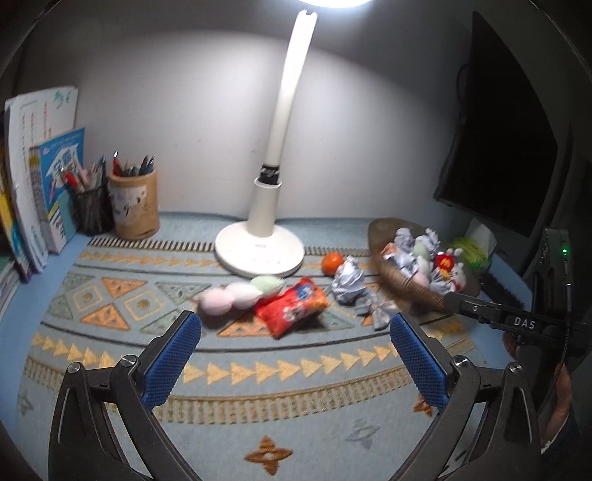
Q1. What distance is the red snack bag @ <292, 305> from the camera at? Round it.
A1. That's 0.27 meters.

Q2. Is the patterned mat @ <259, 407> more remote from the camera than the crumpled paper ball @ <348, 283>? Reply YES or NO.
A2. NO

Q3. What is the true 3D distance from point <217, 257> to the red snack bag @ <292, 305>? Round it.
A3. That's roughly 0.16 meters.

